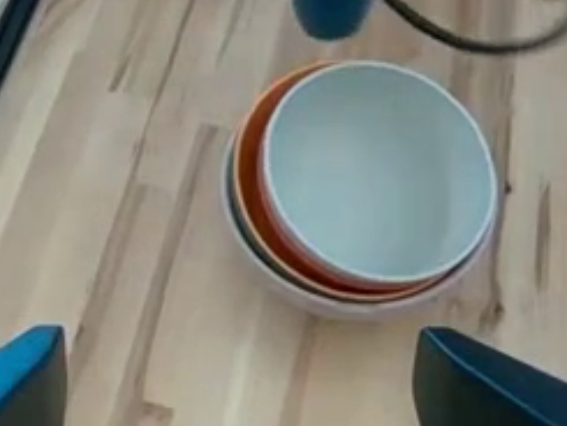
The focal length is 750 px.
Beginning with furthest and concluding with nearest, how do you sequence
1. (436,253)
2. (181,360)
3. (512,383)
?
(181,360)
(436,253)
(512,383)

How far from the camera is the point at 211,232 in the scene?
60.7 cm

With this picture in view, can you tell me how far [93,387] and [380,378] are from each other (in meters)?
0.21

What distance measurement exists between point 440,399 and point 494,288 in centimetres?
52.3

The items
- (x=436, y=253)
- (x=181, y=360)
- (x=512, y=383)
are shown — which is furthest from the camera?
(x=181, y=360)

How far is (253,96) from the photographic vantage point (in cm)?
67.7

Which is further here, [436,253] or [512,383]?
[436,253]

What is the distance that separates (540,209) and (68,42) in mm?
441

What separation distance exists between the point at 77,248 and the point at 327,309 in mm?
217

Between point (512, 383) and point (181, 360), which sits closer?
point (512, 383)

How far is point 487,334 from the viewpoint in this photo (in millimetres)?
584

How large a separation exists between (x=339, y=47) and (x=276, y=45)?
2.25 inches

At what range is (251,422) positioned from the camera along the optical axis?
1.758 feet

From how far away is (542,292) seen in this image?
0.60 meters

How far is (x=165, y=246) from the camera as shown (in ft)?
1.96

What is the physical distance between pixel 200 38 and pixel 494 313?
35.5 centimetres

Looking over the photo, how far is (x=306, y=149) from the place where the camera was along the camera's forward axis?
1.664 feet

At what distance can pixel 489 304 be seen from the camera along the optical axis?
59.6 cm

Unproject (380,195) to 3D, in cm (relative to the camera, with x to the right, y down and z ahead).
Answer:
(6.2, -1.1, 52.0)

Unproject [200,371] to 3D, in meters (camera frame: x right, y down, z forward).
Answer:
(-0.063, 0.118, 0.550)

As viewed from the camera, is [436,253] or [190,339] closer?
[436,253]

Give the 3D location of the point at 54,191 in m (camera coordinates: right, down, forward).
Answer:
(-0.195, -0.019, 0.614)

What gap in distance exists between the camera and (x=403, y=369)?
565mm
